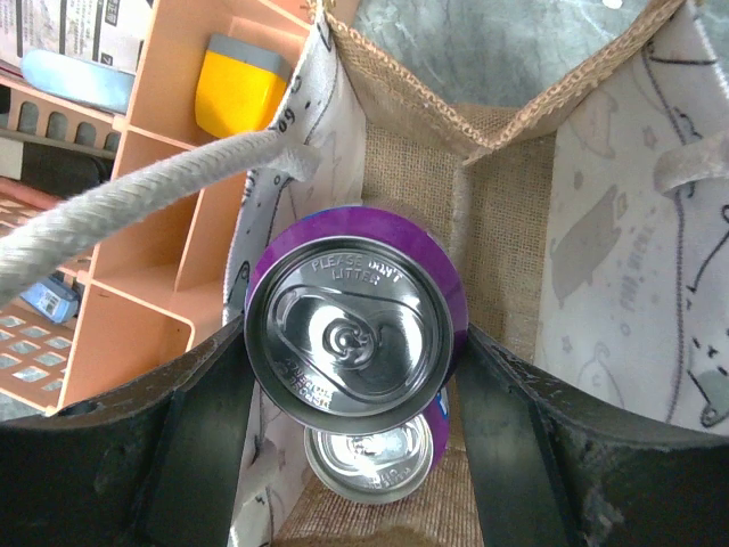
> I'm curious how wide the purple can at (358,316) is.
Options: 3.6 cm | 6.1 cm
6.1 cm
> Okay, the canvas bag at (467,181) versus the purple can at (358,316): which one's closer to the camera?
Options: the purple can | the canvas bag
the purple can
